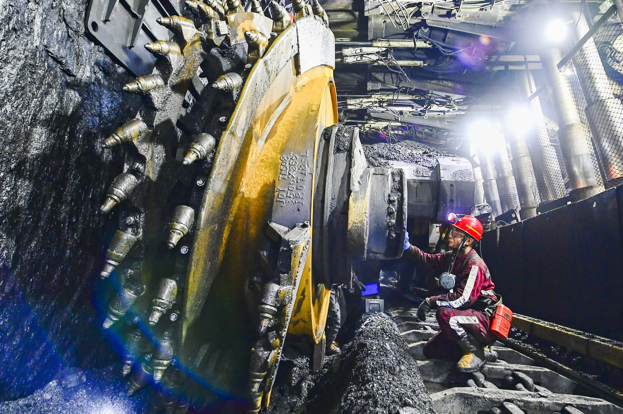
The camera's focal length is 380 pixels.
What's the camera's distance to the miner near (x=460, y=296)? That's 2.952 m.
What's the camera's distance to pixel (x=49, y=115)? That's 1.435 m.
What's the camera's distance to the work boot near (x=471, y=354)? That's 2.620 m.
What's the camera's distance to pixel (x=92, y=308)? That's 1.595 m.
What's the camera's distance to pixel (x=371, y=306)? That's 3.452 m.
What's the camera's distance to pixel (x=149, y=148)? That's 1.440 m.
